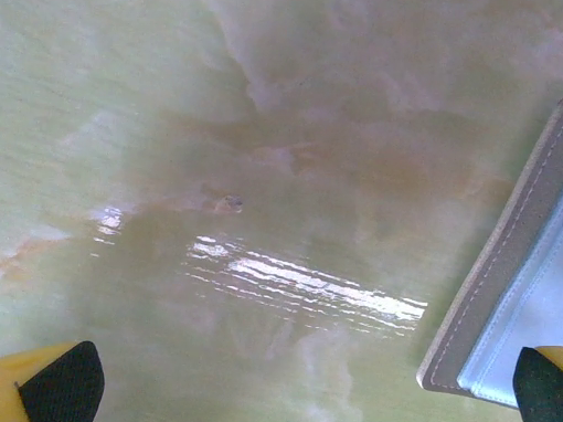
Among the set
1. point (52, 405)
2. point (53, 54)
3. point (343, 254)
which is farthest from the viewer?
point (343, 254)

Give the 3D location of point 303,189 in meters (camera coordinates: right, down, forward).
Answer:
(0.007, -0.006, 0.131)

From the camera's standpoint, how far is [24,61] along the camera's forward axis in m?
0.12

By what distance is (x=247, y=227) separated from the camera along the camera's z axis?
0.13 metres

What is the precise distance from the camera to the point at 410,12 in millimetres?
117

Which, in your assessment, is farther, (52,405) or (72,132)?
(72,132)

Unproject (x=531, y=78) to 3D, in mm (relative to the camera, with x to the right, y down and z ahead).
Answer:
(74, -39, 123)

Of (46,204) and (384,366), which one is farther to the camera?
(384,366)

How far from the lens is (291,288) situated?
0.14 meters

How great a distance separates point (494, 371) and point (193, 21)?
144mm

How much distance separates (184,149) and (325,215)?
0.05 meters

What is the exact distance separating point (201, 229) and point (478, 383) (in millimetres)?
107

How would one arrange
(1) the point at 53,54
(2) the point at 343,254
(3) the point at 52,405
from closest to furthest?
(3) the point at 52,405, (1) the point at 53,54, (2) the point at 343,254

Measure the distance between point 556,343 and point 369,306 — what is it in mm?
64

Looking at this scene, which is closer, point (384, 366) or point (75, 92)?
point (75, 92)

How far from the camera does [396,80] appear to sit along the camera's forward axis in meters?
0.12

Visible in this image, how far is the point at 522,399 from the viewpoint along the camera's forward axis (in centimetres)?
9.0

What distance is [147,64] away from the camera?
119 millimetres

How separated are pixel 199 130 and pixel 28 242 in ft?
0.20

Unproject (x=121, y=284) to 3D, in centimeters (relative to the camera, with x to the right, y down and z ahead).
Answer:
(-4.9, 2.3, 13.8)

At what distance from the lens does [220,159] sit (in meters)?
0.13

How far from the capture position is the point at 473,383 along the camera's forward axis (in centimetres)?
14.5
